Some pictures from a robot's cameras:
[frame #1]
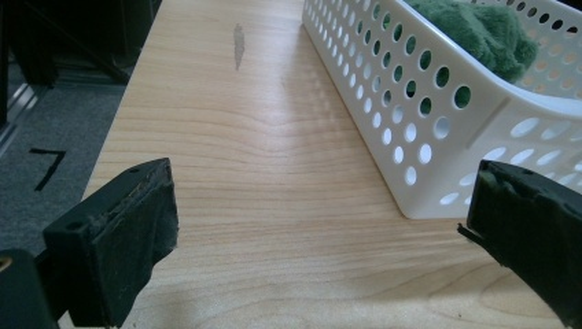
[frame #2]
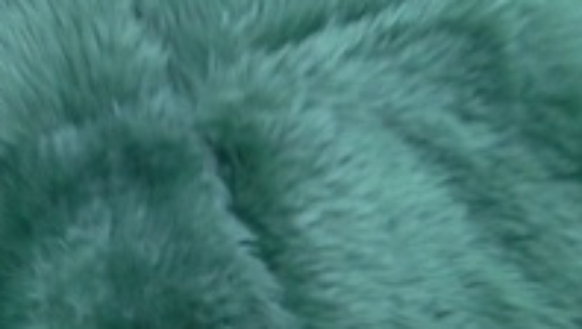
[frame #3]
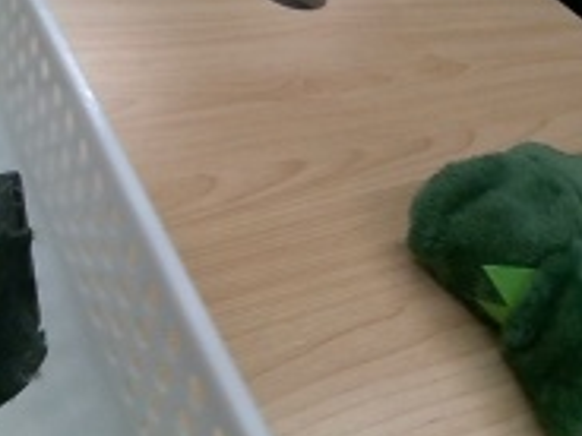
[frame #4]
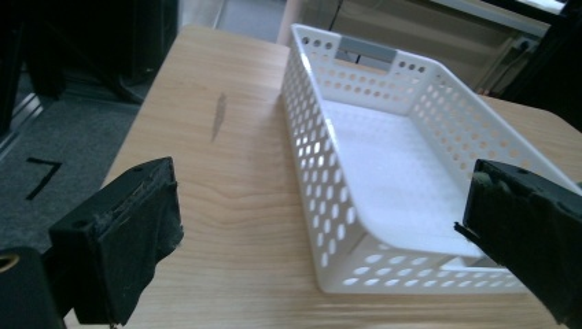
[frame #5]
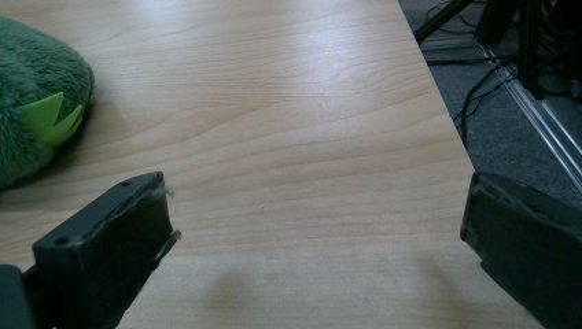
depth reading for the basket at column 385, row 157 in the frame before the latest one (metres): 0.340
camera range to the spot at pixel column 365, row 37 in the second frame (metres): 0.082
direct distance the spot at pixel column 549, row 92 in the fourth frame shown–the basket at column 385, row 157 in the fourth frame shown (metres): 1.458
